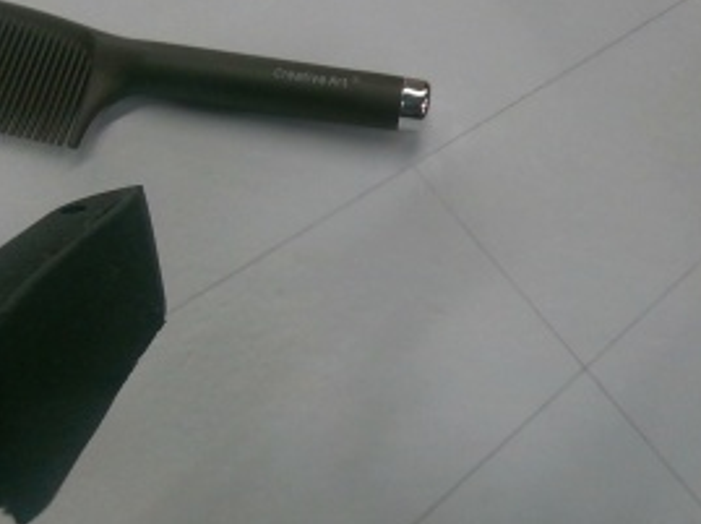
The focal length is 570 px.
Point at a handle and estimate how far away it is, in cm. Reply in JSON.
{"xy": [181, 74], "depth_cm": 19.1}
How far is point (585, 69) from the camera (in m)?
0.24
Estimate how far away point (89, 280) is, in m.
0.07
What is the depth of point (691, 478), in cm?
17.9
